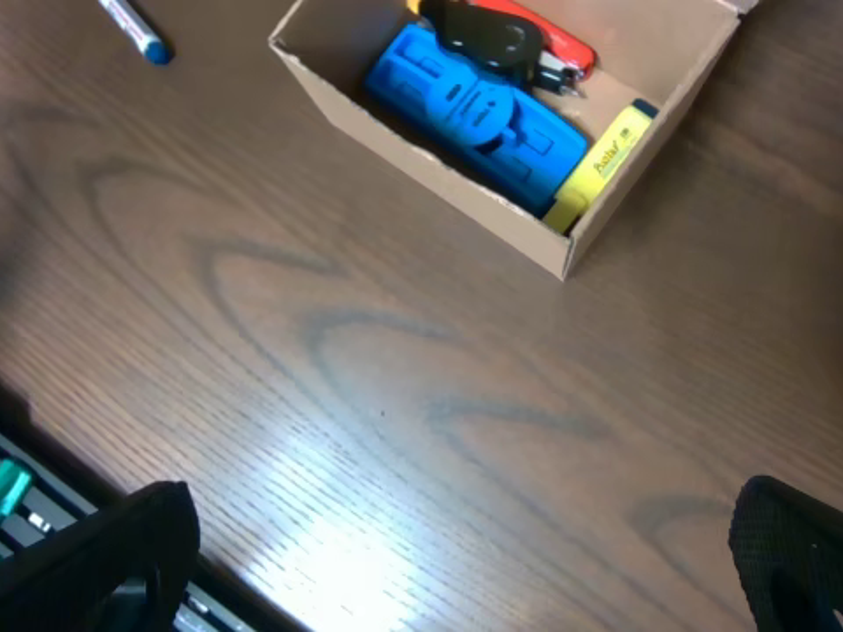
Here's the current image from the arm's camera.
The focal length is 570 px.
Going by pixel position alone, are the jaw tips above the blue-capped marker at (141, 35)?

Nope.

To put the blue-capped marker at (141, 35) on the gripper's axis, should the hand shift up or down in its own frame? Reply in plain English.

In the end effector's frame, the vertical direction toward the blue-capped marker at (141, 35) is up.

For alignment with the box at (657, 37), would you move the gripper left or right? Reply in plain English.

To reach the box at (657, 37), the hand has to go right.

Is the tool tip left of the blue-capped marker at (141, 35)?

nope

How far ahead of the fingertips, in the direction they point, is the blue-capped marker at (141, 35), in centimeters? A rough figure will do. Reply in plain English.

The axial distance from the jaws to the blue-capped marker at (141, 35) is 37 centimeters.

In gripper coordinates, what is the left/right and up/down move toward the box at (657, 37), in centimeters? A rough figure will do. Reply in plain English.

To center the box at (657, 37) on the tool axis, the gripper moves 11 centimeters right and 8 centimeters up.

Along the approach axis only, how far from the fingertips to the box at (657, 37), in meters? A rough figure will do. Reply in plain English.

The fingertips would draw level with the box at (657, 37) after a forward move of 0.28 meters.

